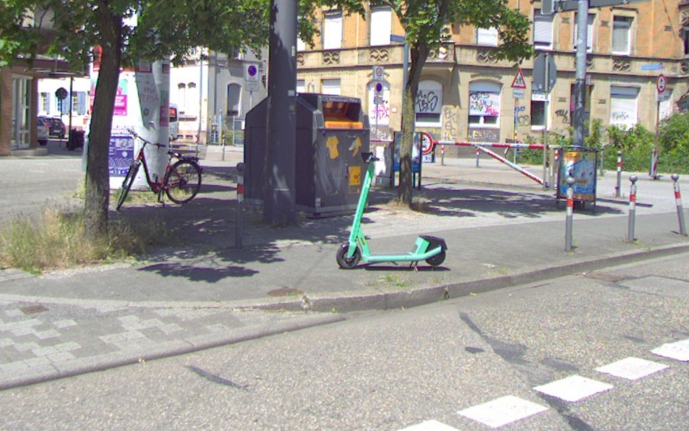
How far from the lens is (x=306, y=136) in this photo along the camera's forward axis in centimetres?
1044

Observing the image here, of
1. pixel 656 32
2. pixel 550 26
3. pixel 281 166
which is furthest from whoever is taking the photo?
pixel 656 32

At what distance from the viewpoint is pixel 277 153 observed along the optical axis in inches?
383

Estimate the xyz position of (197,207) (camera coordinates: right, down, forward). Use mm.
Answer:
(-2318, -119, 11117)

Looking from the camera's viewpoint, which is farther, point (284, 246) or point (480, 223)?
point (480, 223)

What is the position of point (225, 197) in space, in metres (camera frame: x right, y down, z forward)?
(-2.08, -0.29, 12.37)

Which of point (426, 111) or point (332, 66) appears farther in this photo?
point (332, 66)

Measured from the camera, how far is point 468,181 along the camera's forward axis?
64.8 feet

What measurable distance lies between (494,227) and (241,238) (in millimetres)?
3973

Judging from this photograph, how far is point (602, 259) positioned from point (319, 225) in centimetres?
348

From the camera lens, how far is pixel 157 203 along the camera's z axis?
11.2 metres

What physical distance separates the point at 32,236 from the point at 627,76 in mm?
34302

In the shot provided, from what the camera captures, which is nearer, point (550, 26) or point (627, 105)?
point (550, 26)

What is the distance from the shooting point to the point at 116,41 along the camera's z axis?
927cm

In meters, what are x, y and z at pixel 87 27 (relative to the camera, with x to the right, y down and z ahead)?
(-3.25, -2.27, 8.58)

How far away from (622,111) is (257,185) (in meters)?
29.8

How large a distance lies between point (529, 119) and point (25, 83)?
72.9 feet

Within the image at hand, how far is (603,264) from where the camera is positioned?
9.09 m

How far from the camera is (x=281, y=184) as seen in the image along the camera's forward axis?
9.78 m

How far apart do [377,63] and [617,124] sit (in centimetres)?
1231

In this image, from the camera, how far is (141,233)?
8182mm

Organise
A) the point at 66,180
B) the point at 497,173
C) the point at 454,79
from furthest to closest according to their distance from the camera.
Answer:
the point at 454,79, the point at 497,173, the point at 66,180

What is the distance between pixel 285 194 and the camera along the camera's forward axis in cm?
978
